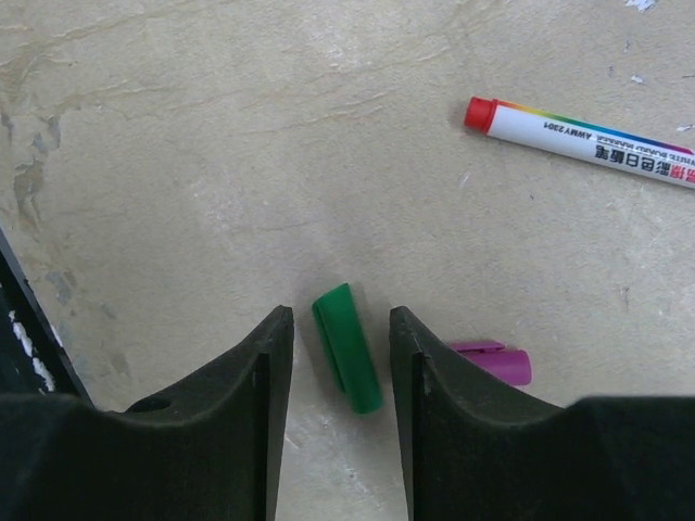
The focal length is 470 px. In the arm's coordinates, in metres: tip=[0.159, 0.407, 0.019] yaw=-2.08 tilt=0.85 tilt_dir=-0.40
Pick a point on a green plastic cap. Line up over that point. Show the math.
Green plastic cap: pixel (338, 322)
Where the gripper would land: (340, 316)
Offset right in the image: about -0.001 m
Offset up in the image: about -0.002 m
Image right, in the arm's axes = (cos(yaw), sin(yaw)) = (cos(-2.08), sin(-2.08)) = (-0.487, -0.873)
Image up, in the arm's axes = (-sin(yaw), cos(yaw)) = (0.873, -0.487)
Move = offset right * image right + offset up * image up = -0.001 * (-0.487, -0.873) + (-0.002) * (0.873, -0.487) = (-0.001, 0.002) m
New position = tip + move = (0.159, 0.407) + (-0.001, 0.002) = (0.158, 0.409) m
Distance to move = sqrt((-0.001)^2 + 0.002^2) = 0.002 m
Already lined up (within 0.02 m)? 0.002 < 0.02, so yes
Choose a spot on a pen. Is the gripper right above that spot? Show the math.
Pen: pixel (664, 162)
Where the gripper would land: (340, 316)
Offset right in the image: about 0.094 m
Offset up in the image: about 0.045 m
Image right, in the arm's axes = (cos(yaw), sin(yaw)) = (cos(-2.08), sin(-2.08)) = (-0.487, -0.873)
Image up, in the arm's axes = (-sin(yaw), cos(yaw)) = (0.873, -0.487)
Move = offset right * image right + offset up * image up = 0.094 * (-0.487, -0.873) + 0.045 * (0.873, -0.487) = (-0.006, -0.104) m
New position = tip + move = (0.159, 0.407) + (-0.006, -0.104) = (0.153, 0.303) m
Distance to move = sqrt((-0.006)^2 + (-0.104)^2) = 0.104 m
Lined up (within 0.02 m)? 0.104 >= 0.02, so no
